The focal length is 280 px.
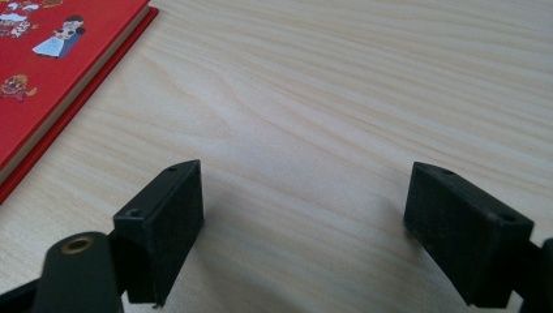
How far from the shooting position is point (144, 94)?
0.133 m

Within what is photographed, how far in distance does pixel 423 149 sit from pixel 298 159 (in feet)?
0.173

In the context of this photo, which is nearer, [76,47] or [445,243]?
[445,243]

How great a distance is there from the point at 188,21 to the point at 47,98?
0.082 meters

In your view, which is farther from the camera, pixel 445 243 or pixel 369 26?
pixel 369 26

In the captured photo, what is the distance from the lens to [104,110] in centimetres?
12.8

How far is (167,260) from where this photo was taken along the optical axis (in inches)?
2.62

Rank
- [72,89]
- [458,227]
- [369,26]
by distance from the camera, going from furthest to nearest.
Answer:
[369,26], [72,89], [458,227]

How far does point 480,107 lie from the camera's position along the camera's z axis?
12.9 centimetres

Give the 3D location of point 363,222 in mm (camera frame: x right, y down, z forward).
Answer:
(31, 24, 102)

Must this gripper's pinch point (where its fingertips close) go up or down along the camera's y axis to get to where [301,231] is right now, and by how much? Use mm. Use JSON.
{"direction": "down", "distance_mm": 20}

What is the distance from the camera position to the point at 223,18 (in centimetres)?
16.1

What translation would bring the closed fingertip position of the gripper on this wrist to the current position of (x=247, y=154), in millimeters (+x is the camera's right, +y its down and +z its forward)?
(-21, -7, 4)

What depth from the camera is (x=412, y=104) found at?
13.0cm

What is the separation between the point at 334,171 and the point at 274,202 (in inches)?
1.07

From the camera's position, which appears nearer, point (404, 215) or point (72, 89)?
point (404, 215)

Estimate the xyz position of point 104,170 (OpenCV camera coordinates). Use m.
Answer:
(-0.068, 0.006, 0.113)

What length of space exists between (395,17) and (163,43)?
5.14 inches

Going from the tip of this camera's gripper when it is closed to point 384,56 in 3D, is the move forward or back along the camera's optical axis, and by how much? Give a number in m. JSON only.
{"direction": "forward", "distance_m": 0.033}

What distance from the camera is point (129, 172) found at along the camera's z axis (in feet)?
0.368

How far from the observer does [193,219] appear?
0.082 metres

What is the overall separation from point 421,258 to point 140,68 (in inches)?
5.86

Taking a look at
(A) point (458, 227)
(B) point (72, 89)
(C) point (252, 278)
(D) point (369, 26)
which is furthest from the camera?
(D) point (369, 26)

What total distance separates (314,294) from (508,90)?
5.17 inches

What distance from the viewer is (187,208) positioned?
0.077m

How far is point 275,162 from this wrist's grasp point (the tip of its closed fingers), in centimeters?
1.0

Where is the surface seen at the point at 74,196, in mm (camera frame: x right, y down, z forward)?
(-77, 15, 107)
